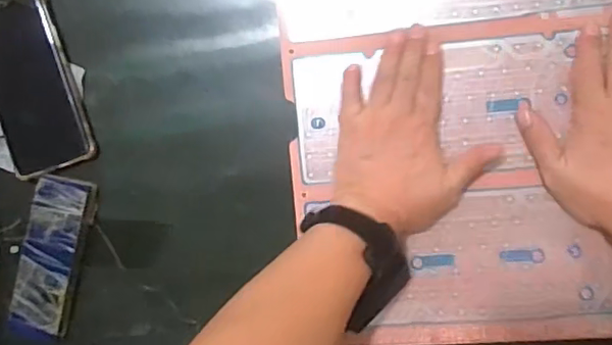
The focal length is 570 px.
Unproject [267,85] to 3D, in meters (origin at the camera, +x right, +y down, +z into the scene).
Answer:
(-0.032, -0.075, 0.483)

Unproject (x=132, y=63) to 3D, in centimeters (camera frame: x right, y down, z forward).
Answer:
(-15.4, -9.7, 50.4)

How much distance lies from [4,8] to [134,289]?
0.275 meters

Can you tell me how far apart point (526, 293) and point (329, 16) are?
0.280 metres

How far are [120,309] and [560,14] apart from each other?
0.459m

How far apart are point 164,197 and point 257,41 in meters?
0.158

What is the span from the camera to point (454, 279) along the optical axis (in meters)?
0.482

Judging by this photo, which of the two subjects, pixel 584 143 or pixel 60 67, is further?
pixel 60 67

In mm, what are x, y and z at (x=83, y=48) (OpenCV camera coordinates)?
(-201, -113, 511)

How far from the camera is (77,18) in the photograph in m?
0.510

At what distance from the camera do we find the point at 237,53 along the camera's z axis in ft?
1.605

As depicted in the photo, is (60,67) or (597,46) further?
(60,67)

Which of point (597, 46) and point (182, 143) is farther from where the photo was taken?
point (182, 143)

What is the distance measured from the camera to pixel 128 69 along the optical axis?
505 millimetres

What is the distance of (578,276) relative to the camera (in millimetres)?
468

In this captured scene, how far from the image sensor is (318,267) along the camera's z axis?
386mm

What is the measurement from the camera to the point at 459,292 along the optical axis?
48.1cm

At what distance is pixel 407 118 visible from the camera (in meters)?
0.449

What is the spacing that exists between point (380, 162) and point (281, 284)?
0.423 feet

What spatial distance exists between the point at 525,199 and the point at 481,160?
63 mm

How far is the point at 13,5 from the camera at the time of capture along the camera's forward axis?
49.6 centimetres
